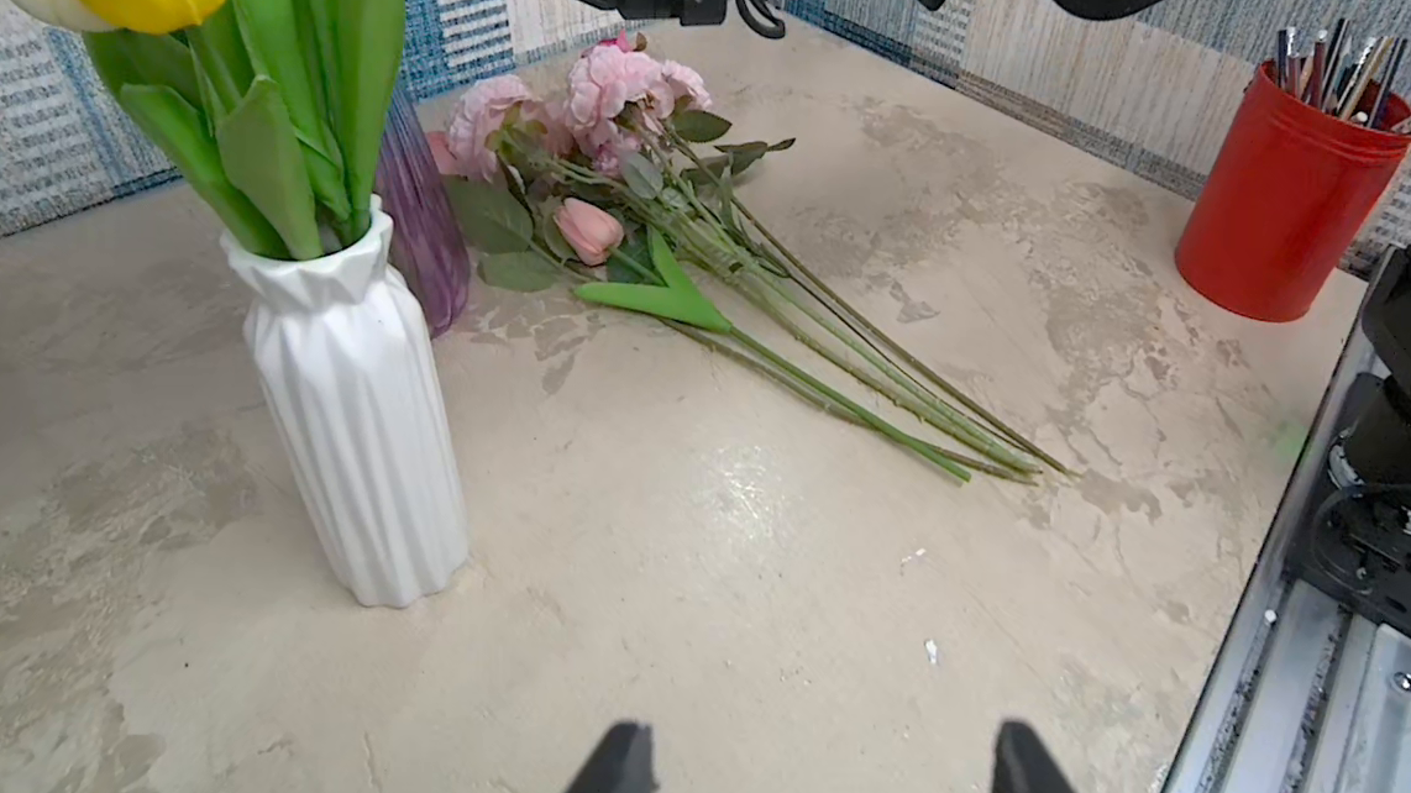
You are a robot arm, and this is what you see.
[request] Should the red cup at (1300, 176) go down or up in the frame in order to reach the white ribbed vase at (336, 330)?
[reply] down
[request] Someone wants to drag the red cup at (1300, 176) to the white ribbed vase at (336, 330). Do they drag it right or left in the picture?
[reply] left
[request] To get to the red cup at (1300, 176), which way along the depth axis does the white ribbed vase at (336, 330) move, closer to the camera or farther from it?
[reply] farther
